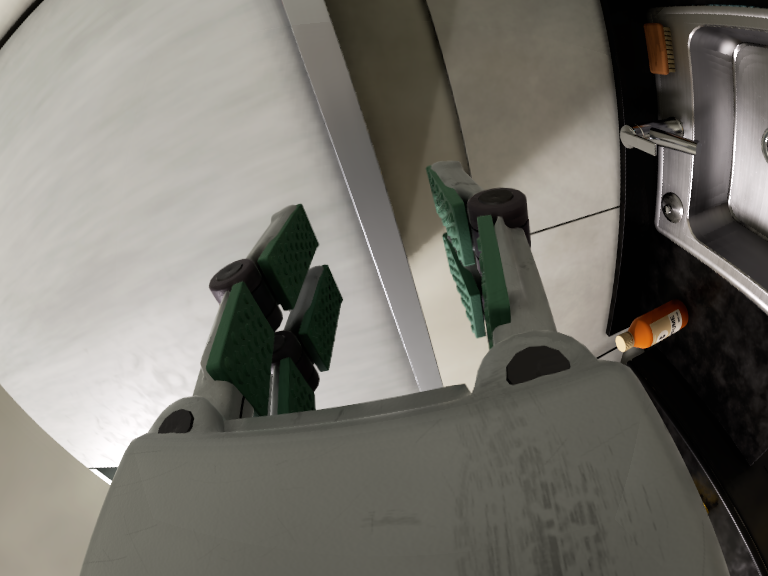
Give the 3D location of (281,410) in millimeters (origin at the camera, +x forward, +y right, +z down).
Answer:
(86, -28, 33)

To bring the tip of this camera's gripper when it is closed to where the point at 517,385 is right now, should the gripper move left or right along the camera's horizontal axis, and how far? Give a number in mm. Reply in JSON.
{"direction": "right", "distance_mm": 17}

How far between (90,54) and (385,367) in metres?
0.355

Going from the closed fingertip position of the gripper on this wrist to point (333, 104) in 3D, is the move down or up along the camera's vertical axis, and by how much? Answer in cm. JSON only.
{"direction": "up", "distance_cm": 9.1}

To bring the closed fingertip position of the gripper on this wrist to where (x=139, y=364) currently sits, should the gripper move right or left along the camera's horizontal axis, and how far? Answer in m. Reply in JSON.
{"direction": "left", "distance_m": 0.241}

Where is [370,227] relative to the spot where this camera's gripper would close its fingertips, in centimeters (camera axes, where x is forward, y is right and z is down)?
(8.6, -0.7, -2.7)

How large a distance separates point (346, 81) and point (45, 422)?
2.043 ft

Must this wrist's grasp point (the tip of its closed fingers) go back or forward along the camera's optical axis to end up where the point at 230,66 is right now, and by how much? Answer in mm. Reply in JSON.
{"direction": "forward", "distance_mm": 34}

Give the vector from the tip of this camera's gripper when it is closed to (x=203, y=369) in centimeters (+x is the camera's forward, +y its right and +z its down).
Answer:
(-6.7, -3.5, 2.8)

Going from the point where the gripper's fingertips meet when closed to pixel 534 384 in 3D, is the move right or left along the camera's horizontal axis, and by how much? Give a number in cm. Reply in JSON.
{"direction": "right", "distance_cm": 1.9}

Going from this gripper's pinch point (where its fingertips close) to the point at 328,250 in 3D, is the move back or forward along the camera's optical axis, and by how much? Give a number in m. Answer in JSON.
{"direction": "forward", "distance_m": 0.110}

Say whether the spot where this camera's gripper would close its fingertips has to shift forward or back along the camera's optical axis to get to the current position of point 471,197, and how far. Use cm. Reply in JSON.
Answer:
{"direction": "back", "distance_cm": 4.3}

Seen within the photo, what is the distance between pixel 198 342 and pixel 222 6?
0.261 m

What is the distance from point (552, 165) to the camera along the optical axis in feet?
1.796

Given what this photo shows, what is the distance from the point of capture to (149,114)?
0.547ft

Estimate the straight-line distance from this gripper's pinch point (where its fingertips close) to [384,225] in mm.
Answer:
91

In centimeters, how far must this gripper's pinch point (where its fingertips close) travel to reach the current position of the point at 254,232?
13.3

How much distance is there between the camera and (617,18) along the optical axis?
375mm

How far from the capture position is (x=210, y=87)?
0.167 metres

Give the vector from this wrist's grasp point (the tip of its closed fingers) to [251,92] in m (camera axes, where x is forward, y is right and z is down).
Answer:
(0.046, -0.079, -0.108)
